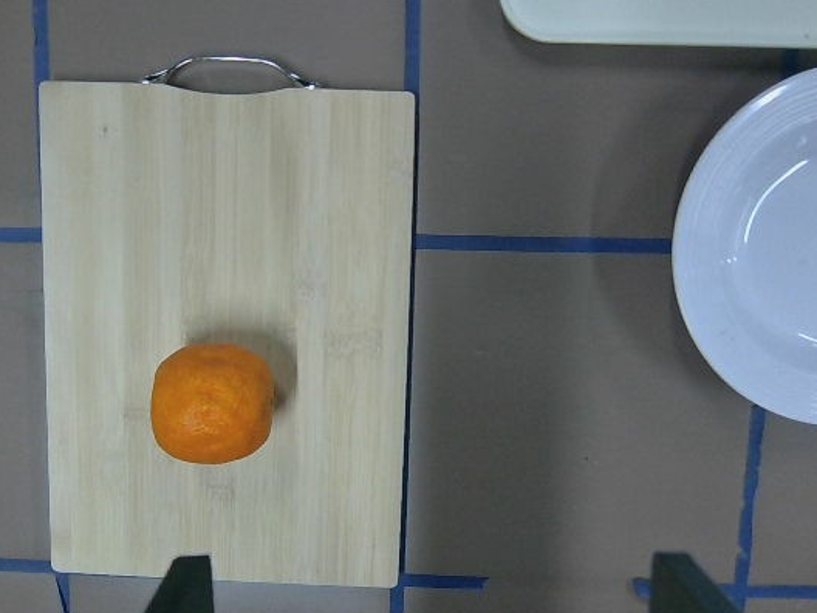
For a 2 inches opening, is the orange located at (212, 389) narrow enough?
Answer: No.
